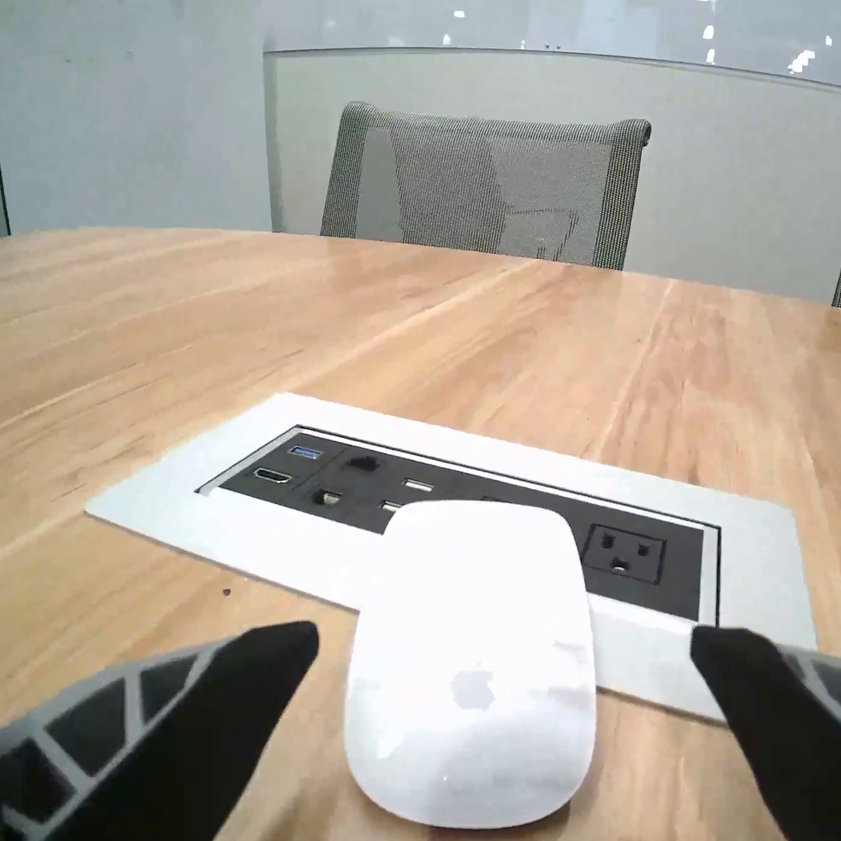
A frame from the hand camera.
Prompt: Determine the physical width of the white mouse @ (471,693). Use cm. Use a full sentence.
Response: The real-world width of the white mouse @ (471,693) is close to 5.6cm.

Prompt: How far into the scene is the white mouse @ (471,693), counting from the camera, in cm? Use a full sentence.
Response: In camera coordinates, the white mouse @ (471,693) has a depth of 12.6cm.

